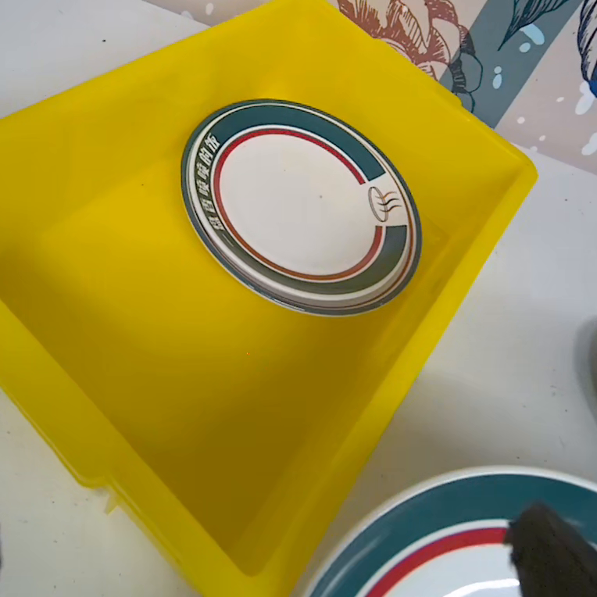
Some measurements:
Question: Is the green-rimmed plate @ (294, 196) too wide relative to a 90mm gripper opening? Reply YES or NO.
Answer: YES

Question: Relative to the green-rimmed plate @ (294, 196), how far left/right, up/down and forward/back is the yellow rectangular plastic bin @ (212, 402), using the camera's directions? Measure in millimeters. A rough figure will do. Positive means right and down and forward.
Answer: [-59, +124, -99]

